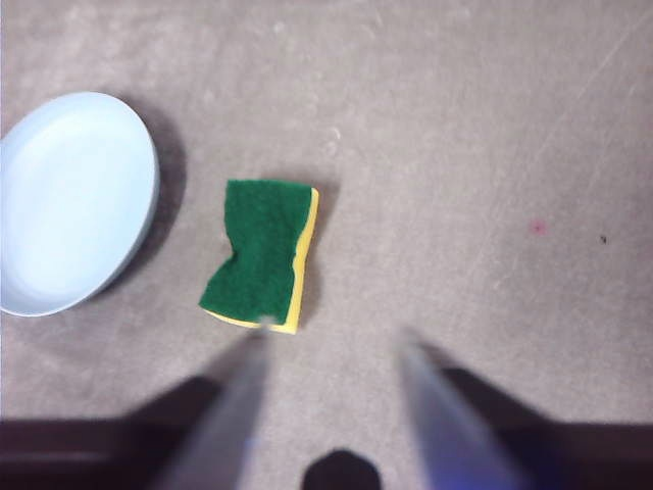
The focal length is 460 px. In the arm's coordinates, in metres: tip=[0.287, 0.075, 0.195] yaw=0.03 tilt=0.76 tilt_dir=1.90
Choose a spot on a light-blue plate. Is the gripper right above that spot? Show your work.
Light-blue plate: pixel (80, 168)
Where the gripper would land: (414, 388)
Gap right in the image ≈ -0.287 m
Gap up in the image ≈ 0.191 m
Image right, in the arm's axes = (cos(yaw), sin(yaw)) = (cos(0.03), sin(0.03)) = (1.000, 0.030)
Image up, in the arm's axes = (-sin(yaw), cos(yaw)) = (-0.030, 1.000)
Move = gap right × image right + gap up × image up = -0.287 × (1.000, 0.030) + 0.191 × (-0.030, 1.000) = (-0.293, 0.182) m
Goal = tip + move = (0.287, 0.075) + (-0.293, 0.182) = (-0.006, 0.257) m
Length of the move = √((-0.293)² + 0.182²) = 0.345 m
Lined up (within 0.02 m)? 0.345 ≥ 0.02, so no
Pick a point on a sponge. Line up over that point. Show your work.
Sponge: pixel (270, 214)
Where the gripper would land: (414, 388)
Gap right in the image ≈ -0.088 m
Gap up in the image ≈ 0.113 m
Image right, in the arm's axes = (cos(yaw), sin(yaw)) = (cos(0.03), sin(0.03)) = (1.000, 0.030)
Image up, in the arm's axes = (-sin(yaw), cos(yaw)) = (-0.030, 1.000)
Move = gap right × image right + gap up × image up = -0.088 × (1.000, 0.030) + 0.113 × (-0.030, 1.000) = (-0.091, 0.110) m
Goal = tip + move = (0.287, 0.075) + (-0.091, 0.110) = (0.196, 0.185) m
Length of the move = √((-0.091)² + 0.110²) = 0.143 m
Lined up to begin with (within 0.02 m)? 0.143 ≥ 0.02, so no
